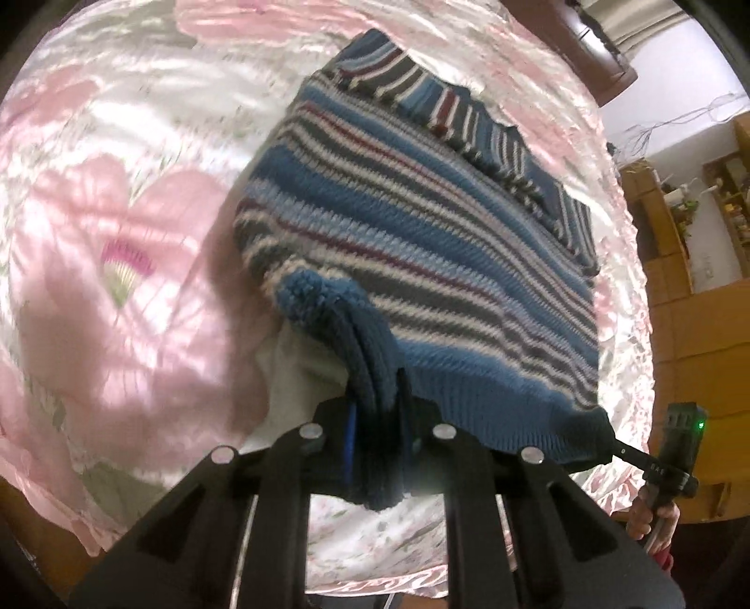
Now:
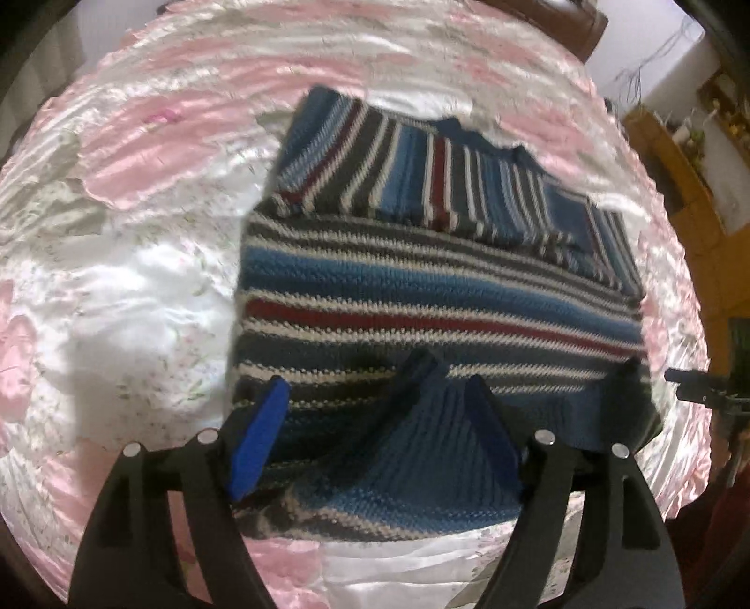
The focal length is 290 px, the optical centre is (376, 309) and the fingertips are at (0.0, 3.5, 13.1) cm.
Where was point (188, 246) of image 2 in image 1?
[265, 71]
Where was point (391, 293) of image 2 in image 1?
[397, 146]
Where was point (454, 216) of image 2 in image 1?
[451, 131]
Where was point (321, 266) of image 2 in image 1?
[353, 114]
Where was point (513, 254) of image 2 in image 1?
[489, 179]
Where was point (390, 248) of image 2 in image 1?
[402, 127]
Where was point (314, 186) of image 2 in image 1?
[361, 76]
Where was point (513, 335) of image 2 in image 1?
[478, 217]
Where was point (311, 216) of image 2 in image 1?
[353, 91]
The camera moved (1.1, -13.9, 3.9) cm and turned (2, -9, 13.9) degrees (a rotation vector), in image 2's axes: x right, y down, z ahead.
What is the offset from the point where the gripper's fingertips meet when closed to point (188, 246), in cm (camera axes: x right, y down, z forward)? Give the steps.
In image 1: (265, 71)
Lens distortion: too large to triangulate
Depth by eye ≈ 17.1 cm
Right of the camera ≈ -13.4 cm
Down from the camera ≈ -4.5 cm
From the fingertips = (right, down, depth) − fingertips = (-13.4, -4.5, 17.1) − (0.0, 3.5, 13.1) = (-13.4, -8.0, 4.0) cm
Between the fingers? no
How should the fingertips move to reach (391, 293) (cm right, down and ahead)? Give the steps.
In image 1: (397, 146)
Lens distortion: too large to triangulate
Depth by eye ≈ 20.6 cm
Right of the camera = (x − centre x) × depth / focal length = (391 − 376) × 20.6 / 290 = 1.1 cm
Down from the camera = (y − centre y) × depth / focal length = (293 − 309) × 20.6 / 290 = -1.1 cm
From the fingertips = (right, down, depth) − fingertips = (1.1, -1.1, 20.6) − (0.0, 3.5, 13.1) = (1.1, -4.6, 7.5) cm
Between the fingers? no
